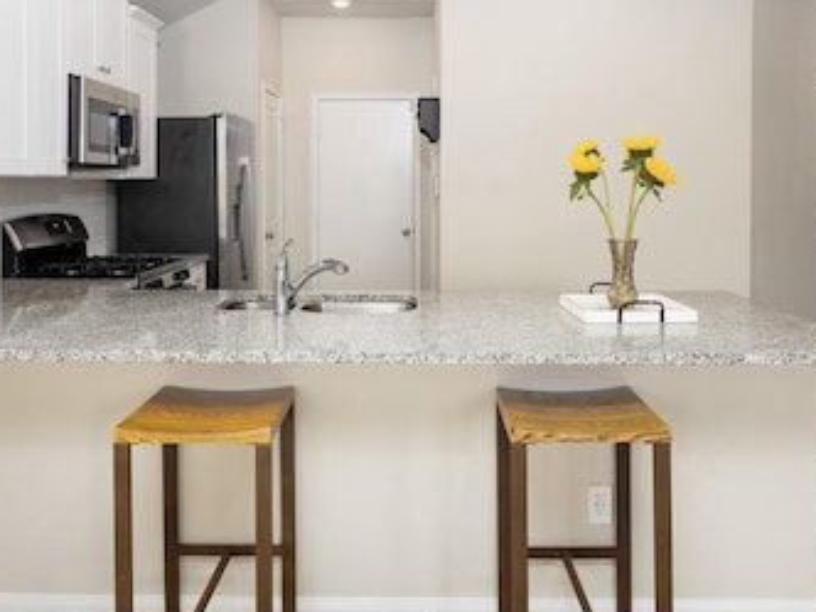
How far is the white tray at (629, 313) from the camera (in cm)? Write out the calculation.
Edge pixels: (562, 308), (695, 309)
True size ≈ 35.7 cm
Apparent size = √((695 - 562)² + (309 - 308)²) = 133 px
Focal length ≈ 790 px
Depth = focal length · true size / apparent size = 790 · 35.7 / 133 = 212.1 cm
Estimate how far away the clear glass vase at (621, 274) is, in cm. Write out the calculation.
Edge pixels: (622, 237), (622, 309)
True size ≈ 19.9 cm
Apparent size = 309 - 237 = 72 px
Depth = focal length · true size / apparent size = 790 · 19.9 / 72 = 218.3 cm
